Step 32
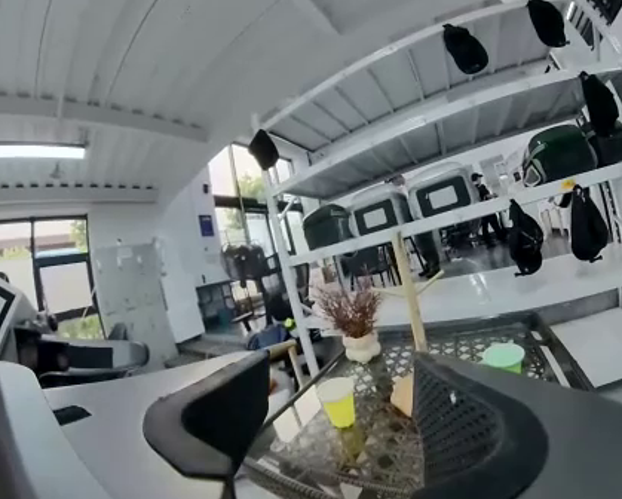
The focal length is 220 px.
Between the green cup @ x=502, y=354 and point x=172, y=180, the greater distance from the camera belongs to point x=172, y=180.
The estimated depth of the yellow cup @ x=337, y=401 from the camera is 35.6 cm.
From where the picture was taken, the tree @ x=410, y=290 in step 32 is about 38.2 cm away.
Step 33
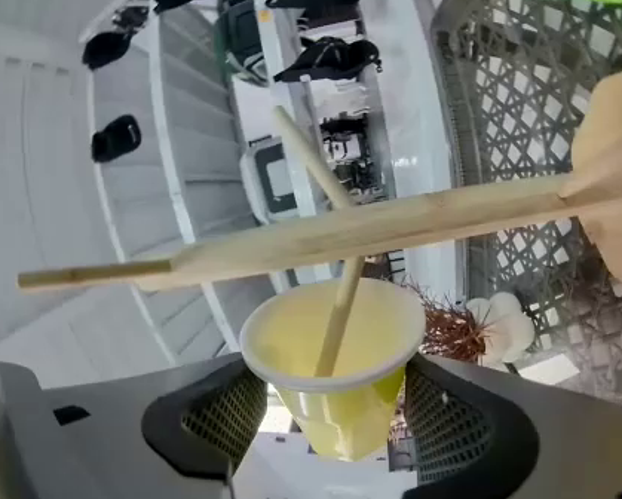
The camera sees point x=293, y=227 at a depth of 9.3 cm.
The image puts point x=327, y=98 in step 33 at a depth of 358.1 cm.
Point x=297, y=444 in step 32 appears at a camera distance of 34.9 cm.
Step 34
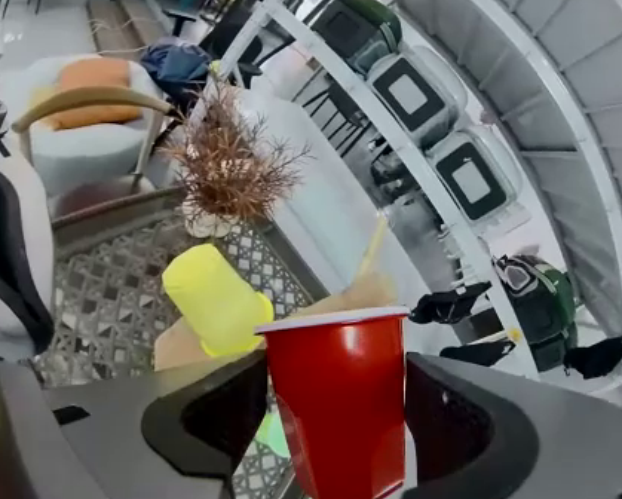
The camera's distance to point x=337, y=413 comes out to 6.9 cm.
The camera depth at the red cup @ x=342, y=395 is 6.9 cm.
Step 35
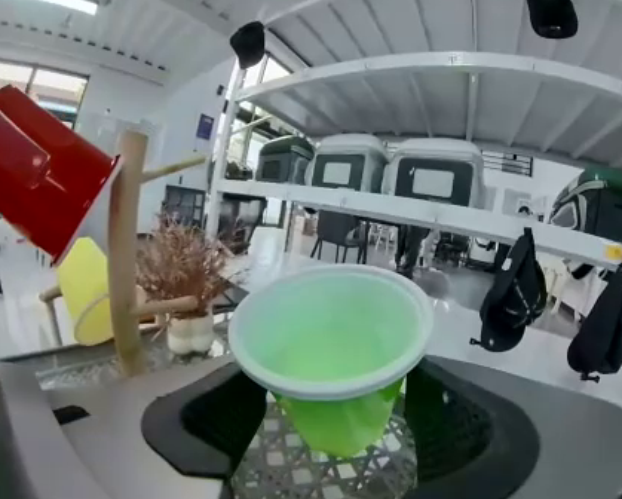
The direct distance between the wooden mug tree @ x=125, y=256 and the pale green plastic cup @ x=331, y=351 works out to 14.8 cm.
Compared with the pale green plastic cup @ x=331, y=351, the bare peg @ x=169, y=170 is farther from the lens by 5.3 cm.
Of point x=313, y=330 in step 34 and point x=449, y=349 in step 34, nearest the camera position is point x=313, y=330 in step 34.
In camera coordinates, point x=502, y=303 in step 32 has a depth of 67.7 cm.
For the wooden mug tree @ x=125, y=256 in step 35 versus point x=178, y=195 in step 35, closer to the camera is the wooden mug tree @ x=125, y=256 in step 35.
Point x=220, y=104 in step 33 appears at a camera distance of 101.7 cm.
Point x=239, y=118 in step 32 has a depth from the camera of 226.7 cm.
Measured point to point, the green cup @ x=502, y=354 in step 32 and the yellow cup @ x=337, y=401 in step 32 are 30.6 cm apart.
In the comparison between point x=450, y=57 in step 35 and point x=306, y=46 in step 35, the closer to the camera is point x=450, y=57 in step 35.
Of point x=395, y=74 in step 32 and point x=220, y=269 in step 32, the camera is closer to point x=395, y=74 in step 32.
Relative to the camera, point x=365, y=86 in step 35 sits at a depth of 67.0 cm.
